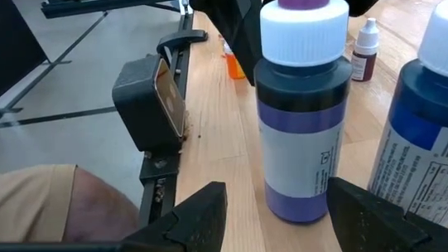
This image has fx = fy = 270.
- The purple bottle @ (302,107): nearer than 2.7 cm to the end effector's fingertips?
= No.
